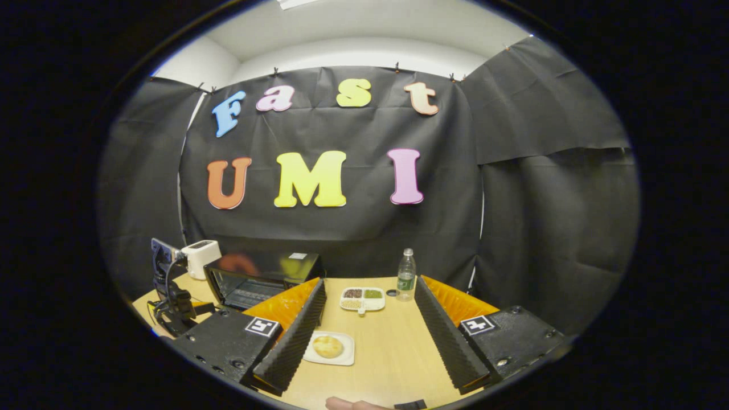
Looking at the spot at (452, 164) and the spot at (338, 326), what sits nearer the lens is the spot at (338, 326).
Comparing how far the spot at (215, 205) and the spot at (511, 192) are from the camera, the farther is the spot at (215, 205).
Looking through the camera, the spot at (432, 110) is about 81.4 cm away.
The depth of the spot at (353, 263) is 81.0 cm.
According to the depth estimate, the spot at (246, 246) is 76.4 cm from the camera.
